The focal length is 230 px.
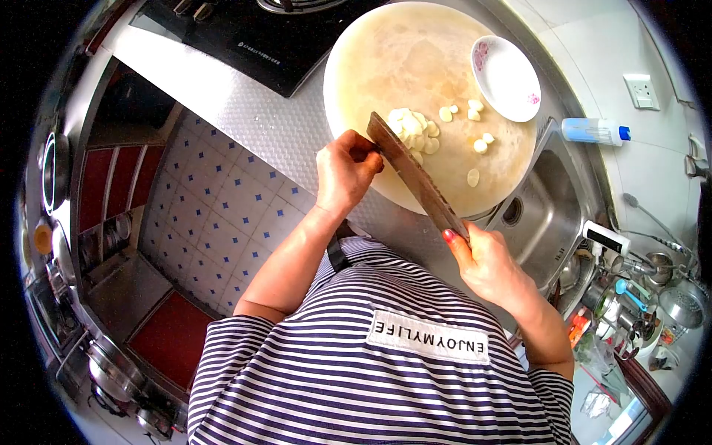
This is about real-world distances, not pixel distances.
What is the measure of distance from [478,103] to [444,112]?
7.1 centimetres

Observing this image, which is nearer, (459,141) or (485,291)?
(485,291)

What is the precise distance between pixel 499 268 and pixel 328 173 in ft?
0.747

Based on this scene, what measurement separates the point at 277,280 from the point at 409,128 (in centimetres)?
28.3

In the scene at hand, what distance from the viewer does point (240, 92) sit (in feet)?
0.958

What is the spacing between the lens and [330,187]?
26.8 centimetres

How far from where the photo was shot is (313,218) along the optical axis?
277 mm

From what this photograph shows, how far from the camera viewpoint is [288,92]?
307 millimetres

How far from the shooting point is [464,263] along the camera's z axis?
247mm

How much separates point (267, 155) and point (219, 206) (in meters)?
1.037

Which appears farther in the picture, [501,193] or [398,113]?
[501,193]

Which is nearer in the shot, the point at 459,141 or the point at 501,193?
the point at 459,141

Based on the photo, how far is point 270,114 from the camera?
315 mm

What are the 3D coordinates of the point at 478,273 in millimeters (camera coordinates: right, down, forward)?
(125, 47, 234)

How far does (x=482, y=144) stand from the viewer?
332 mm

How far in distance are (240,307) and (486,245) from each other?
318 millimetres

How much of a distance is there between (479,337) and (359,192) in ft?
0.715

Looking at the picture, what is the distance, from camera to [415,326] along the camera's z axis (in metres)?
0.212

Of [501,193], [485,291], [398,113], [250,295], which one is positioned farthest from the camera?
[501,193]

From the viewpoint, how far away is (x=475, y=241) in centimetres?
24.1

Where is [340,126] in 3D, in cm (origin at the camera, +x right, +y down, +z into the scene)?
(-4.0, -15.7, 31.2)

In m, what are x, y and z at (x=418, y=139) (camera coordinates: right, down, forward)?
(0.076, -0.139, 0.316)

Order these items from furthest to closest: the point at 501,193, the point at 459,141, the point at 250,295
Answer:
the point at 501,193 → the point at 459,141 → the point at 250,295
